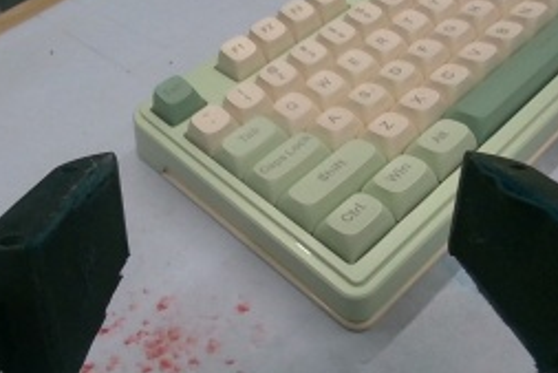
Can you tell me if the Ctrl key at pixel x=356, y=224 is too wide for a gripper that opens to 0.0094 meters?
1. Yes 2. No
1. Yes
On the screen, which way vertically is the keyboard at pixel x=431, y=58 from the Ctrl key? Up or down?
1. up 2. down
1. up
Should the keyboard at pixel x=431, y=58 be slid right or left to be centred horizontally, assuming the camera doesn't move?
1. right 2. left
2. left
